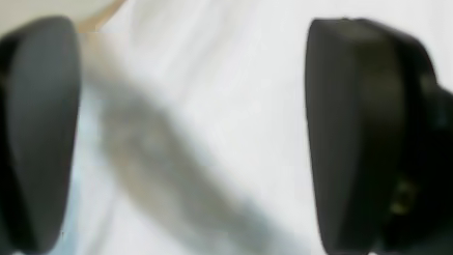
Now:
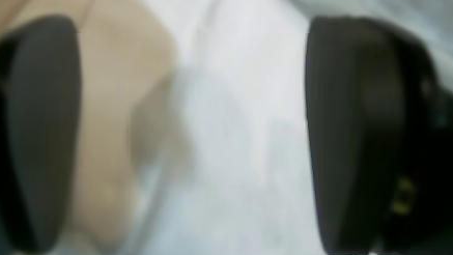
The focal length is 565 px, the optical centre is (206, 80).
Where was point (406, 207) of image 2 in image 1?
on the gripper
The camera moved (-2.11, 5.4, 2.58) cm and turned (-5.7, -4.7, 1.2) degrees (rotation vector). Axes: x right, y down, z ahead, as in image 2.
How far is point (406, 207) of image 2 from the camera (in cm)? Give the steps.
Same point in image 1: it moves with the camera, so can't triangulate
Depth ~ 8.6 cm
